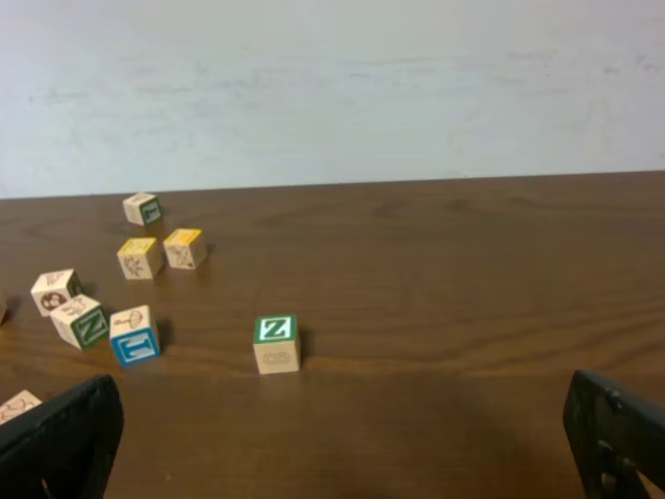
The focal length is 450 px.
**Question:** To make the white bee block seen at (56,289) bump the green block seen at (275,326) by a sideways shove, should the shove go leftward or rightward, as the camera sees it? Format: JSON
**Answer:** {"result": "rightward"}

**Question:** Scanning the gripper right-to-left across the camera view, does it line up with the white bee block seen at (56,289) after or before crossing where it is now? Format: JSON
**Answer:** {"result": "after"}

**Question:** Which direction in the camera image, left or right, would you advise sending the gripper so it ends up nearer the green block seen at (275,326)? Format: JSON
**Answer:** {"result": "left"}

